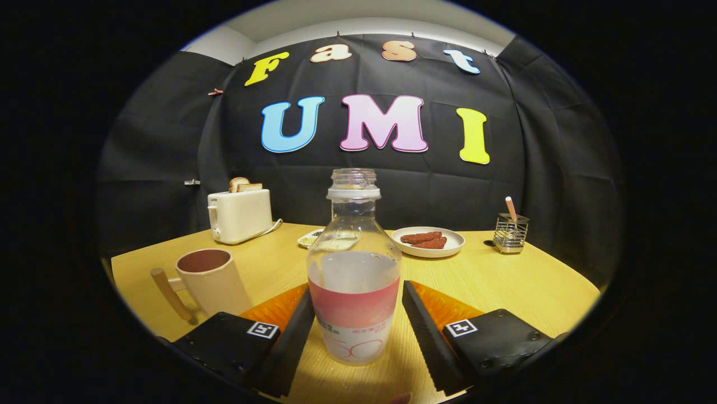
1. Which is closer: the wooden table at <504, 280>, the white toaster at <240, 214>?
The wooden table
2. Out of point <341, 197> and the white plate at <428, 242>, which is closer in?
Point <341, 197>
3. Depth estimate for point <377, 194>, please.
11.5 cm
4. Distance between the white toaster at <240, 214> and point <256, 272> please
24.9 cm
5. What is the true 3D distance from the wooden table at <504, 280> to the white plate at <428, 242>?
22.4 cm
6. What distance separates point <501, 251> from the camera?
34.5 cm
7. Quick one: depth of point <298, 320>?
8.7 cm
